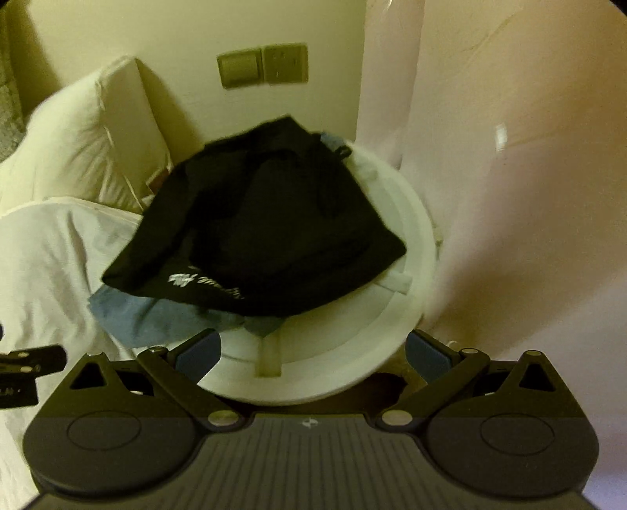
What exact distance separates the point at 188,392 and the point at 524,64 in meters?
0.23

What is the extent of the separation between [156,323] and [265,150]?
28.8cm

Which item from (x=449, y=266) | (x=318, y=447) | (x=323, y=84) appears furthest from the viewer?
(x=323, y=84)

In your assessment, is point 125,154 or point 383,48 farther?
point 125,154

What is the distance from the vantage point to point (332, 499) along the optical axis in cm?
3.6

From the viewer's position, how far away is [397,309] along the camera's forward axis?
0.36m

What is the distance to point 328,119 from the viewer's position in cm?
55.8

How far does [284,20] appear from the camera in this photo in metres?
0.37

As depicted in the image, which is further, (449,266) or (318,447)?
(449,266)

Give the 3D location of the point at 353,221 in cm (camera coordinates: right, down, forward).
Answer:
(4.6, -5.8, 36.5)

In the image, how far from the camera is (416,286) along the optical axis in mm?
377

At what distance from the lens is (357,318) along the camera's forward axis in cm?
36.1

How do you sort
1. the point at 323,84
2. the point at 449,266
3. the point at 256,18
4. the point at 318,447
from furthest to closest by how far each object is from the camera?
the point at 323,84, the point at 256,18, the point at 449,266, the point at 318,447

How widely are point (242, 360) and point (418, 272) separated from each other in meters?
0.26

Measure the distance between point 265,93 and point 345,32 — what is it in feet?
0.64

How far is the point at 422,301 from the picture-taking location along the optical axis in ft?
1.20

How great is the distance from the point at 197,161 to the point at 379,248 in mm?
280

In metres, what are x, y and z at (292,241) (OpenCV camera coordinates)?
(-0.026, -0.029, 0.321)

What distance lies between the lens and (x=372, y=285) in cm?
38.2

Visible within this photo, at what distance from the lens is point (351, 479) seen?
0.04m

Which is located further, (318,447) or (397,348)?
(397,348)

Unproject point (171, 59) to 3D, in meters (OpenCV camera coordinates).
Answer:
(-0.269, -0.385, 0.392)

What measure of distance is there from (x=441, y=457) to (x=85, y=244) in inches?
19.85
